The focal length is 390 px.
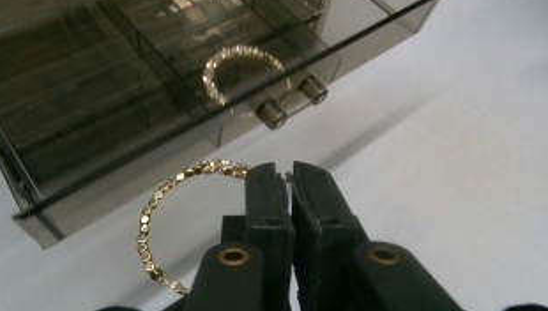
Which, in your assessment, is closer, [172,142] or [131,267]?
[172,142]

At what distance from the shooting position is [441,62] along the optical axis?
33.4 cm

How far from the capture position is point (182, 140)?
5.56 inches

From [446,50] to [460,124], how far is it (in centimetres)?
8.3

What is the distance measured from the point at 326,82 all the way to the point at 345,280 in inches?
5.19

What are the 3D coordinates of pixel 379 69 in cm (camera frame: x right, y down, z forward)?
(8.3, -6.8, 31.8)

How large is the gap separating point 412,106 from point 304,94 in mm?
154

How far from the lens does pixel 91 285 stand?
191 millimetres

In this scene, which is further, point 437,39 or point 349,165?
point 437,39

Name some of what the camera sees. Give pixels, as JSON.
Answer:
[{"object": "gold beaded bracelet", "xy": [165, 218]}]

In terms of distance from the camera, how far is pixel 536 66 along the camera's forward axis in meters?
0.350

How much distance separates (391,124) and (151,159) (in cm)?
20.0

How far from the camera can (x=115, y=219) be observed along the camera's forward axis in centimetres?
21.3

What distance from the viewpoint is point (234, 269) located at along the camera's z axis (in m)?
0.067

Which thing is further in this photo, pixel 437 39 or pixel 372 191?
pixel 437 39

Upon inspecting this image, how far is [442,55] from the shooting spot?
1.115 feet

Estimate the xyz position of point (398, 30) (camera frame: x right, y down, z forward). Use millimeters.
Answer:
(66, -66, 212)

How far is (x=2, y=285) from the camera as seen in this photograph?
0.604 ft
